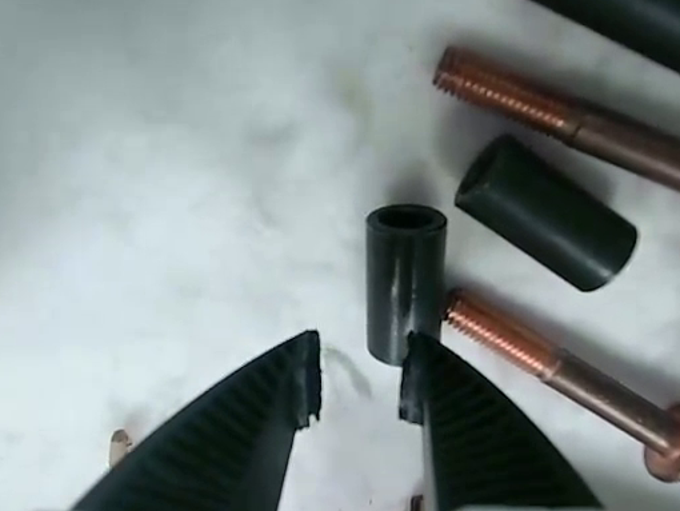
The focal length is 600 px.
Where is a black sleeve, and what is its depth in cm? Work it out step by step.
Pixel: (406, 282)
Endpoints: (366, 285), (443, 285)
Size in the image = 443 - 366 = 77 px
Actual size ≈ 1.7 cm
Depth = focal length · actual size / size in the image = 600 · 1.7 / 77 = 13.2 cm
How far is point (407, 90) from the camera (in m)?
0.126
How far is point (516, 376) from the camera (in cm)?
15.7
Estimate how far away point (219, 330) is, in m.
0.157
